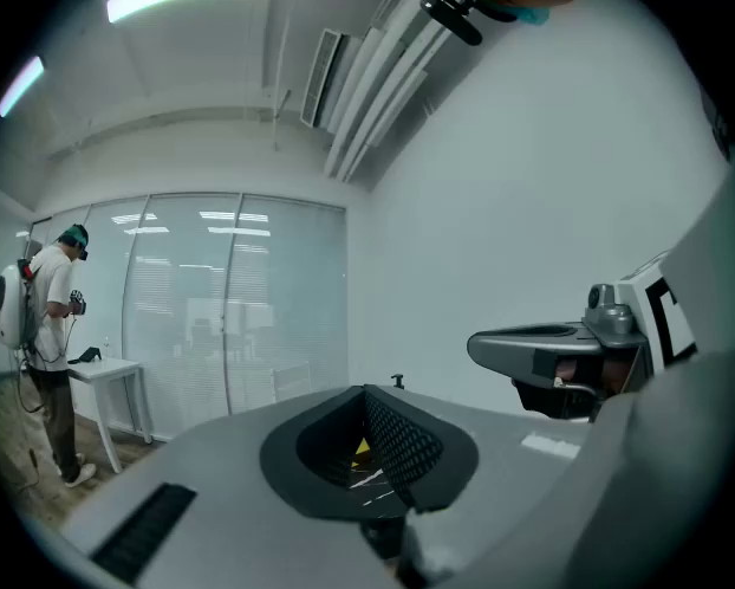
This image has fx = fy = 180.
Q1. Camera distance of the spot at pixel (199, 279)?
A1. About 1.183 m

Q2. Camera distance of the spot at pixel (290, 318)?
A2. About 1.483 m

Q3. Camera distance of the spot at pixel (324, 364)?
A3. About 1.540 m

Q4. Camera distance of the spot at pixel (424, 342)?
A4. About 1.067 m

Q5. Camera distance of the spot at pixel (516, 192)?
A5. About 0.582 m

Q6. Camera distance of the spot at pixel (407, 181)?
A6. About 1.340 m

